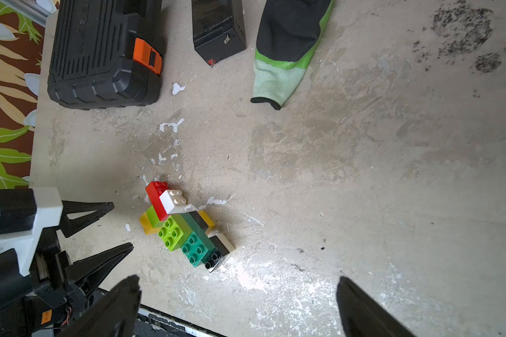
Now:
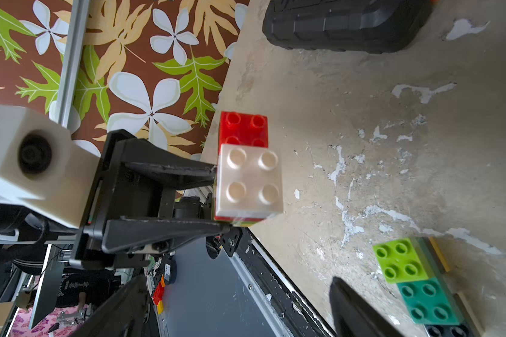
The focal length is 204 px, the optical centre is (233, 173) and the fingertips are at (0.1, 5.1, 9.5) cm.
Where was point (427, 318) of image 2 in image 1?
[197, 258]
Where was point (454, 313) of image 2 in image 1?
[206, 246]
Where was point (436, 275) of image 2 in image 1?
[194, 229]
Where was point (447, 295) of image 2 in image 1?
[202, 238]
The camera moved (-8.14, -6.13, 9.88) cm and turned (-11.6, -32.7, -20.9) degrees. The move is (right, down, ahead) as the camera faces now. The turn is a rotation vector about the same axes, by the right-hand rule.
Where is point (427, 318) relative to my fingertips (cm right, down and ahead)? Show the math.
Match in image 1: (197, 258)
Lens distortion: small
With the camera's turn undone = (197, 258) rotated by (11.6, 32.7, 20.9) degrees = (294, 218)
Parallax in x = 294 - 427 = -133 px
Pixels from centre = 294 - 233 = 61 px
Depth = (focal length * move right - pixels from centre * move ahead) / parallax = (204 * (-8.14) - 61 * 9.88) / (-133) = (-1660.56 - 602.68) / (-133) = -2263.24 / (-133) = 17.0 cm
Right of the camera ~ 16.2 cm
Down from the camera ~ 11.3 cm
From the fingertips = (right, down, depth) - fingertips = (16.2, 11.3, 17.0) - (0.1, 5.1, 9.5) = (16.1, 6.2, 7.5) cm
Between the fingers? no
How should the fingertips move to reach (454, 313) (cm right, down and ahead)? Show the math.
Match in image 1: (206, 246)
Lens distortion: small
With the camera's turn undone = (206, 246) rotated by (11.6, 32.7, 20.9) degrees = (306, 212)
Parallax in x = 306 - 454 = -148 px
Pixels from centre = 306 - 233 = 73 px
Depth = (focal length * move right - pixels from centre * move ahead) / parallax = (204 * (-8.14) - 73 * 9.88) / (-148) = (-1660.56 - 721.24) / (-148) = -2381.8 / (-148) = 16.1 cm
Right of the camera ~ 17.5 cm
Down from the camera ~ 10.3 cm
From the fingertips = (right, down, depth) - fingertips = (17.5, 10.3, 16.1) - (0.1, 5.1, 9.5) = (17.4, 5.2, 6.6) cm
Between the fingers? no
